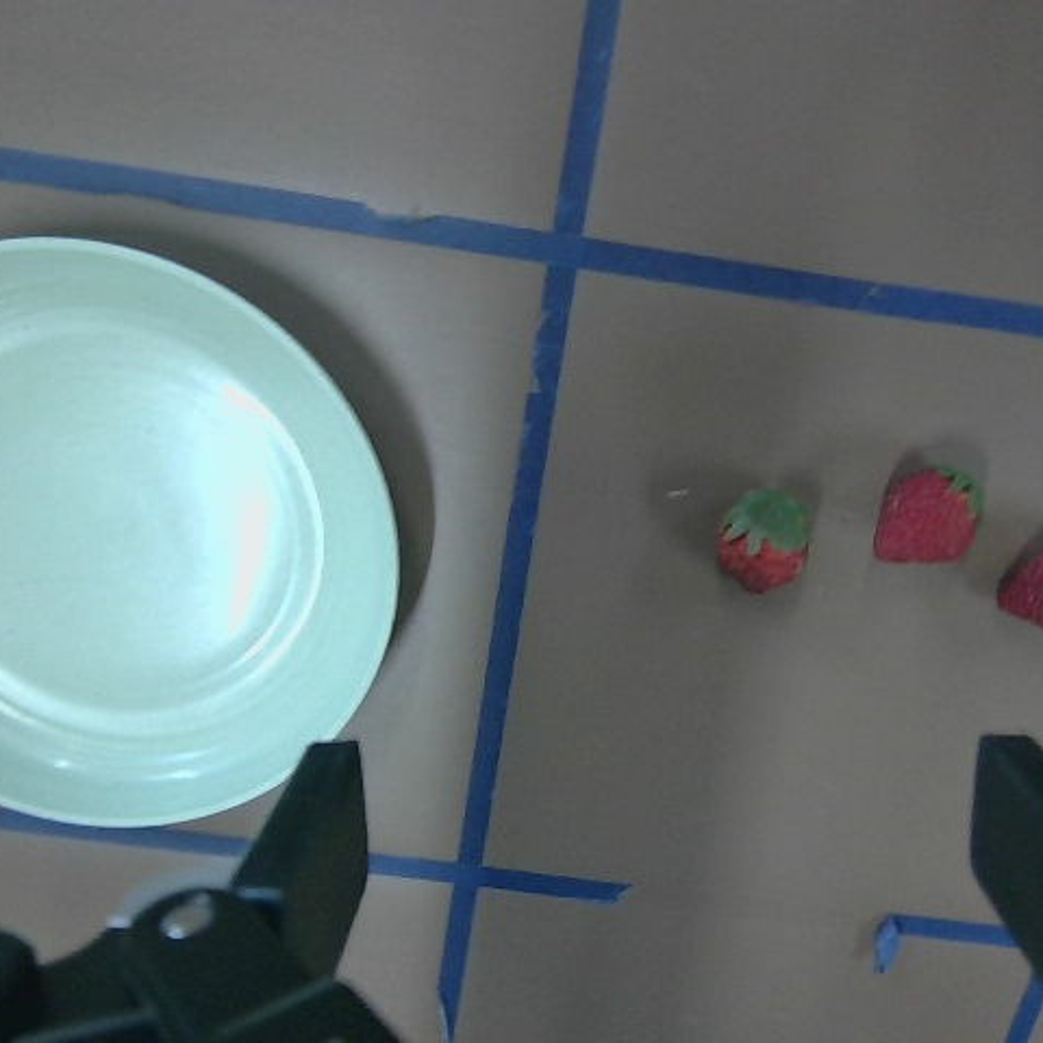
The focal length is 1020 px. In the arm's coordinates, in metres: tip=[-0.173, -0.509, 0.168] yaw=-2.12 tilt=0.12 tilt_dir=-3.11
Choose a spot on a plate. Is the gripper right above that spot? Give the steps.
Plate: at (137, 542)
Where the gripper would land: (602, 465)
Offset right in the picture ≈ -0.155 m
Offset up in the picture ≈ -0.022 m
Picture right, in the arm's axes = (cos(yaw), sin(yaw)) = (cos(-2.12), sin(-2.12)) = (-0.522, -0.853)
Picture up, in the arm's axes = (-sin(yaw), cos(yaw)) = (0.853, -0.522)
Move = offset right × picture right + offset up × picture up = -0.155 × (-0.522, -0.853) + (-0.022) × (0.853, -0.522) = (0.062, 0.144) m
Target = tip + move = (-0.173, -0.509) + (0.062, 0.144) = (-0.111, -0.365) m
Length of the move = √(0.062² + 0.144²) = 0.157 m
Lined up (within 0.02 m)? 0.157 ≥ 0.02, so no
